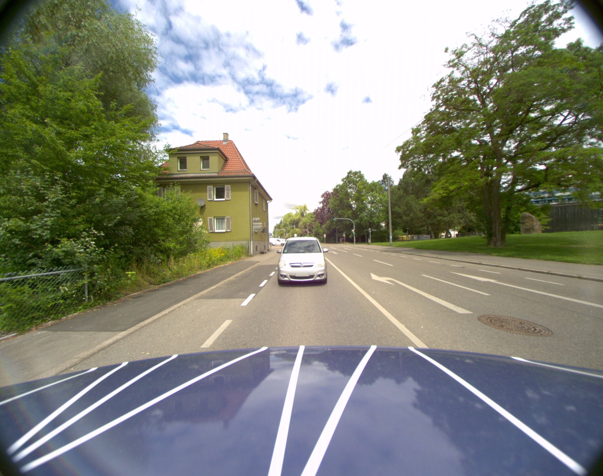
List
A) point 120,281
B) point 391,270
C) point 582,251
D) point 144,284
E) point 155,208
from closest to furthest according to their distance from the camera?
point 120,281
point 144,284
point 155,208
point 391,270
point 582,251

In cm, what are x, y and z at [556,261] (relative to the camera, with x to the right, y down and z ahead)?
(1277, 107, 1065)

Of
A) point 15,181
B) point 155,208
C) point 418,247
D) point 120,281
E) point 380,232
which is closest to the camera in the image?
point 15,181

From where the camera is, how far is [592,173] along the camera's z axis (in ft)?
37.2

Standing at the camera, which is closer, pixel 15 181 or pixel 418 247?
pixel 15 181

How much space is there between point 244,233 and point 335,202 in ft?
141

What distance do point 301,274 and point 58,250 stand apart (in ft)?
19.3

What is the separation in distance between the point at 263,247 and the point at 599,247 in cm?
2609

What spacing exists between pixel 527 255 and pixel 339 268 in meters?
12.1

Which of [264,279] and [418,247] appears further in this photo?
[418,247]

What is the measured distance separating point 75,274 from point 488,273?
45.0ft

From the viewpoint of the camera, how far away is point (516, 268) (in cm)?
964

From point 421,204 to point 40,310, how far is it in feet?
64.4

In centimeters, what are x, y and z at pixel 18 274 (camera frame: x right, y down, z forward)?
(-562, 68, 420)

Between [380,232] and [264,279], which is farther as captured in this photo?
[380,232]

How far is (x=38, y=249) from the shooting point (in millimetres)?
4597

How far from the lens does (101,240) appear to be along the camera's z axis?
17.6 feet

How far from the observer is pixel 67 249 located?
4462mm

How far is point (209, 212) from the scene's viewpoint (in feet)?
60.4

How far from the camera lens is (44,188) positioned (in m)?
4.49

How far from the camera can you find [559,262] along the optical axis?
409 inches

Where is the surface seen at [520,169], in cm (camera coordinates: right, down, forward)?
(1259, -408, 1226)

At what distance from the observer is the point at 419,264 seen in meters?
12.4
